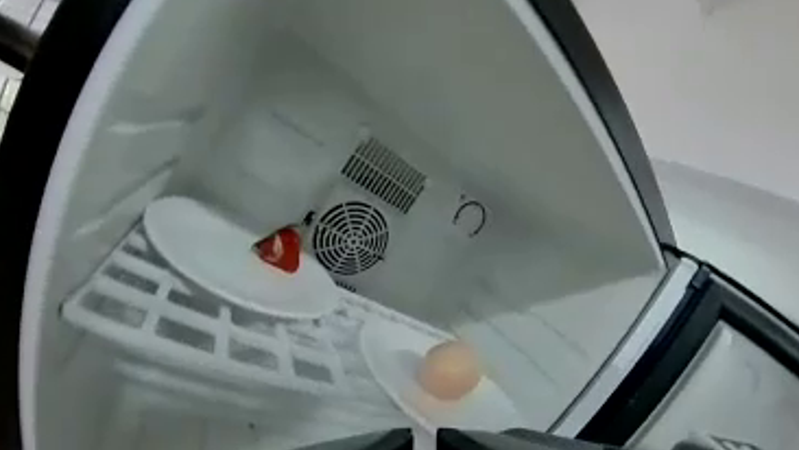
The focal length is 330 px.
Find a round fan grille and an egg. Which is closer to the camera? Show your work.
Round fan grille: at (350, 232), depth ≈ 32.1 cm
Egg: at (448, 372), depth ≈ 22.5 cm
Comparison: 22.5 < 32.1
Answer: egg
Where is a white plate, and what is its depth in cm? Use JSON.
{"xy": [191, 237], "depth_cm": 18.9}
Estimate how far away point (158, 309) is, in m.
0.131
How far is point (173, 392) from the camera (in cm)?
30.1
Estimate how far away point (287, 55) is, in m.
0.233
